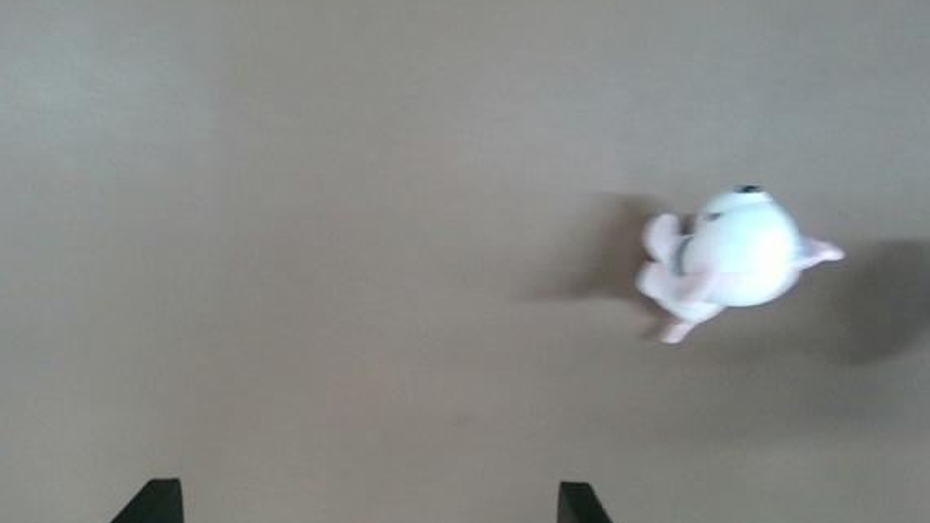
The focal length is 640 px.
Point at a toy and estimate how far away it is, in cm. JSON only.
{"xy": [745, 254], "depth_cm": 56.7}
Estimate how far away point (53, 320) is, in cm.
64.5
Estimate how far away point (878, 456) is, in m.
0.828
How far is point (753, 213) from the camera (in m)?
0.572
